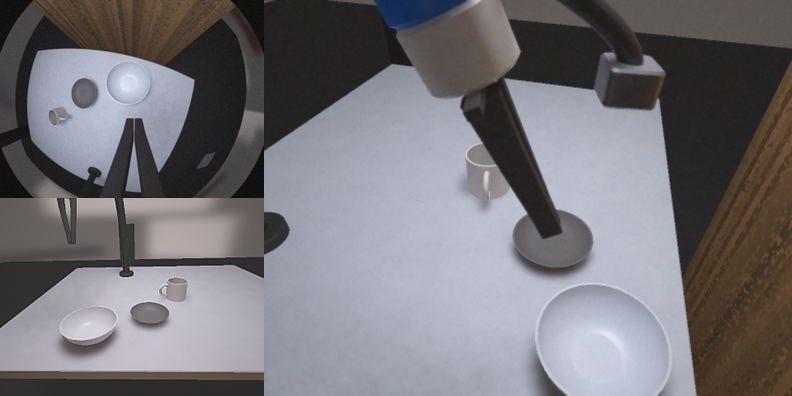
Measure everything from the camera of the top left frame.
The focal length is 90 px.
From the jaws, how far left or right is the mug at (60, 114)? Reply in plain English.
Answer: The lateral offset of the mug at (60, 114) from the gripper fingertips is 33.8 cm to the left.
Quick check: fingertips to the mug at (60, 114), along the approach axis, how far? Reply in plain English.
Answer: The approach depth from the fingertips to the mug at (60, 114) is about 14.7 cm.
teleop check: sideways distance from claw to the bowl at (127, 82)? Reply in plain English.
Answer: Compared with the fingertips, the bowl at (127, 82) sits off to the side by 2.6 cm to the left.
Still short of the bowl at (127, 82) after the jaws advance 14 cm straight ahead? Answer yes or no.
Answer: Yes
